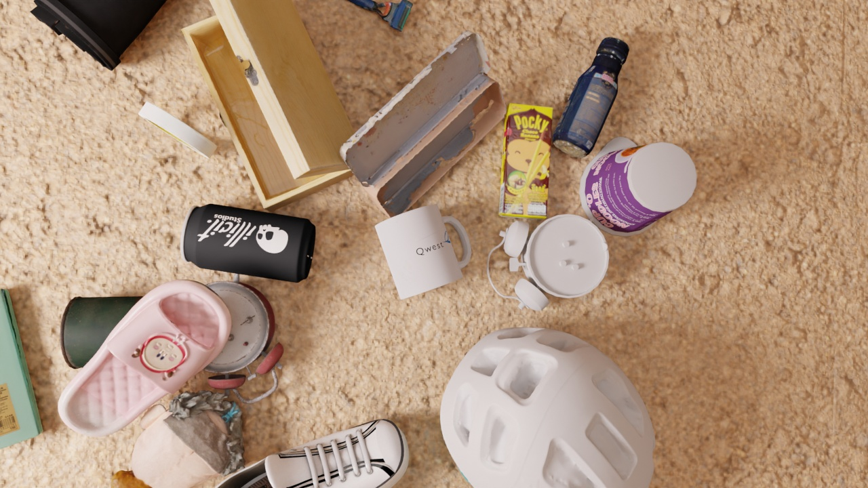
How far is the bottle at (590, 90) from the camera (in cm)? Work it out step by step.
Edges: (618, 38), (567, 154)
Real size across the line of sight ≈ 16.7 cm
Apparent size = √((618 − 567)² + (154 − 38)²) = 127 px
Focal length ≈ 620 px
Distance = focal length × real size ÷ apparent size = 620 × 16.7 ÷ 127 = 81.5 cm
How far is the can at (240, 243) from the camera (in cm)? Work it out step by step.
Edges: (182, 232), (313, 252)
Real size across the line of sight ≈ 16.2 cm
Apparent size = √((313 − 182)² + (252 − 232)²) = 133 px
Distance = focal length × real size ÷ apparent size = 620 × 16.2 ÷ 133 = 75.5 cm
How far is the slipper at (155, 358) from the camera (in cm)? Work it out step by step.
Edges: (74, 431), (214, 292)
Real size across the line of sight ≈ 21.7 cm
Apparent size = √((214 − 74)² + (431 − 292)²) = 197 px
Distance = focal length × real size ÷ apparent size = 620 × 21.7 ÷ 197 = 68.3 cm
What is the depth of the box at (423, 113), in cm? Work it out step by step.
Edges: (357, 180), (487, 55)
Real size across the line of sight ≈ 21.9 cm
Apparent size = √((487 − 357)² + (180 − 55)²) = 180 px
Distance = focal length × real size ÷ apparent size = 620 × 21.9 ÷ 180 = 75.4 cm
